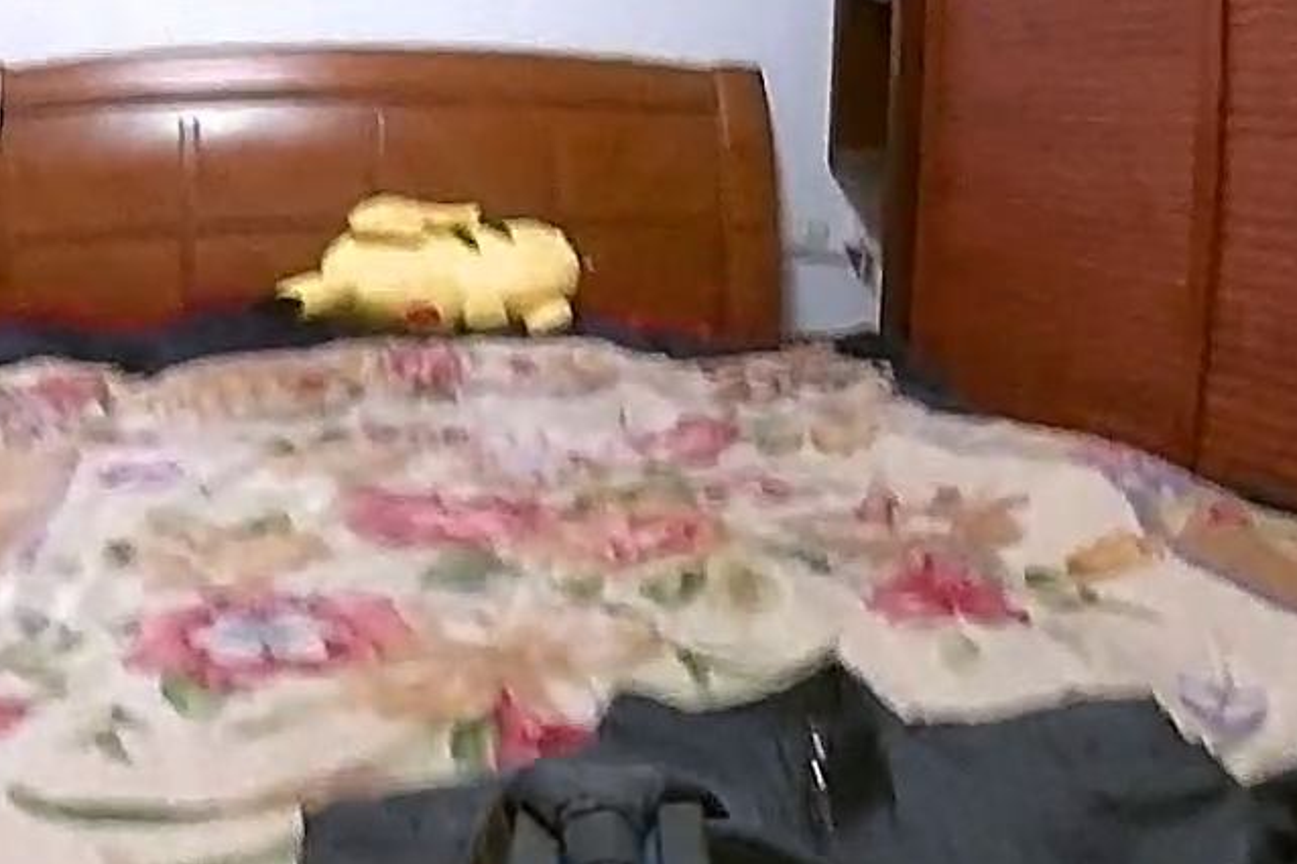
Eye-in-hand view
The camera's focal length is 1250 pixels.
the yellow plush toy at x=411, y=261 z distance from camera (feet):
6
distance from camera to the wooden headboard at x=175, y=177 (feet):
6
